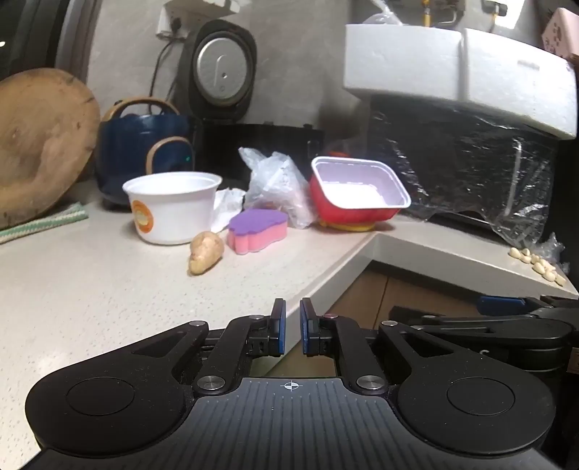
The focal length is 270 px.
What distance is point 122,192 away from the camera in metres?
0.423

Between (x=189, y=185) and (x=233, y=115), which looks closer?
(x=189, y=185)

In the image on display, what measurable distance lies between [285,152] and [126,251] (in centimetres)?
36.4

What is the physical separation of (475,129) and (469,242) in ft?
0.750

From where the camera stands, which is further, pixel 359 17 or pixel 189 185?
pixel 359 17

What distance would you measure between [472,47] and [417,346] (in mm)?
574

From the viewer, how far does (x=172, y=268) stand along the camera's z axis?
0.943 feet

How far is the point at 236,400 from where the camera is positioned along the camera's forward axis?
0.053 metres

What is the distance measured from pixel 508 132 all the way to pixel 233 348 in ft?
1.937

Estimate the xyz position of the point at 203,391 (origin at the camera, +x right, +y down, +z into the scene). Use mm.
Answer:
(-21, 37, 55)

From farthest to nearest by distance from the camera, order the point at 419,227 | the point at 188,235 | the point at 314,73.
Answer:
the point at 314,73
the point at 419,227
the point at 188,235

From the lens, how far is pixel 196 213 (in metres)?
0.340

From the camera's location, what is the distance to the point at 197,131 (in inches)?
23.51

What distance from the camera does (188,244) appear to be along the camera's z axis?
35.1 centimetres

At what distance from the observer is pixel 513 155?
0.381 meters

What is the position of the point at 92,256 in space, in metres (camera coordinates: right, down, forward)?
(-0.262, 0.024, 0.286)

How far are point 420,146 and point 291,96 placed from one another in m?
0.466

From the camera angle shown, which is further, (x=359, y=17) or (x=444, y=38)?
(x=359, y=17)

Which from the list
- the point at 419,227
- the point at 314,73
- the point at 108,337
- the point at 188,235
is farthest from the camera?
the point at 314,73

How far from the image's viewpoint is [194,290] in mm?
252

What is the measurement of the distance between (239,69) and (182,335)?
830mm

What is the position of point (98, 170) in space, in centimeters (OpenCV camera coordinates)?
(-37.0, -13.2, 41.2)

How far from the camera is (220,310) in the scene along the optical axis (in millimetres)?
226
